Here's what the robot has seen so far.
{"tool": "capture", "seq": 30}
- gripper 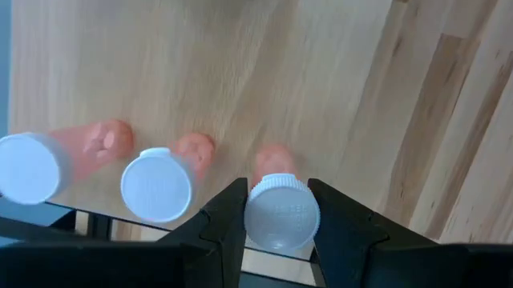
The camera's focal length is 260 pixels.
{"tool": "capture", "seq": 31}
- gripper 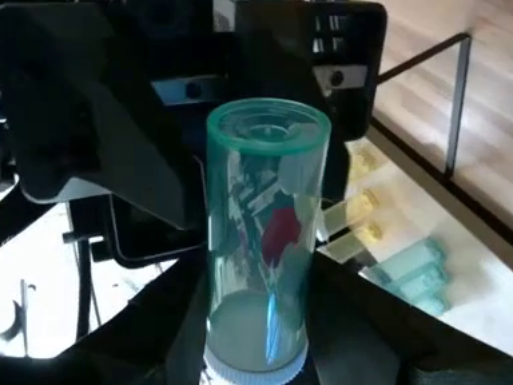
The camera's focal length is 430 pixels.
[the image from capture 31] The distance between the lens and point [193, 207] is 10.5cm.
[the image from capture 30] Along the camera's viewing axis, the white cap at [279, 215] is 8.5cm out.
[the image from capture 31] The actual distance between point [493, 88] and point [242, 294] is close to 41.0cm.
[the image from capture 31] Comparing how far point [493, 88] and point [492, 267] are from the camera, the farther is point [493, 88].
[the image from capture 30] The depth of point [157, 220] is 9.7cm.
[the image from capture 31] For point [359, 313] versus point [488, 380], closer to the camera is point [488, 380].
